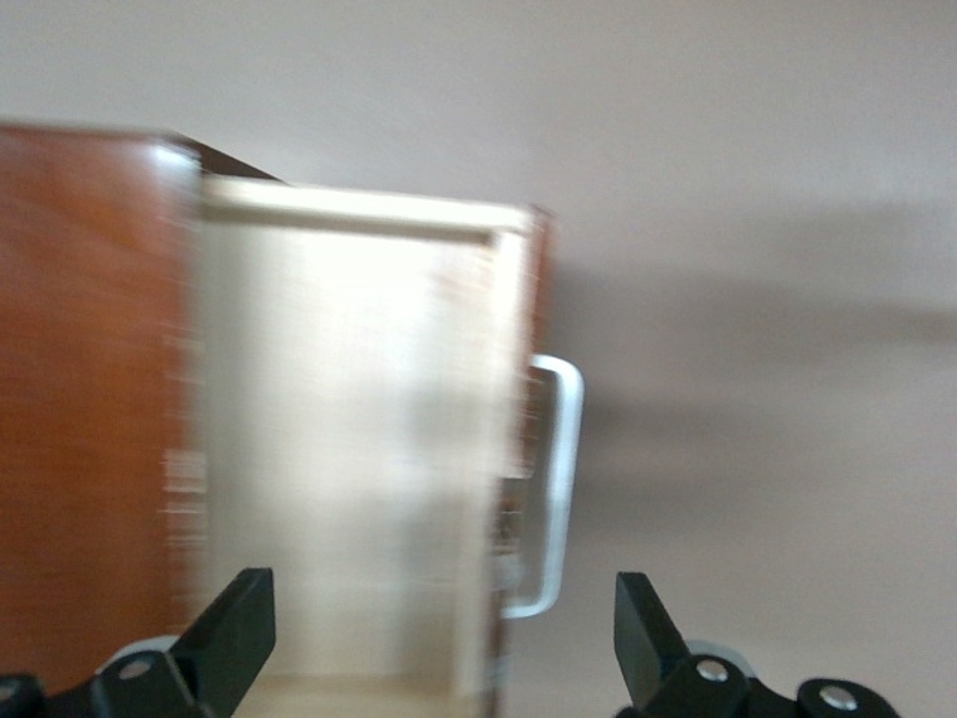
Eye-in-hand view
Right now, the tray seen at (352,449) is 0.21 meters from the gripper tips.
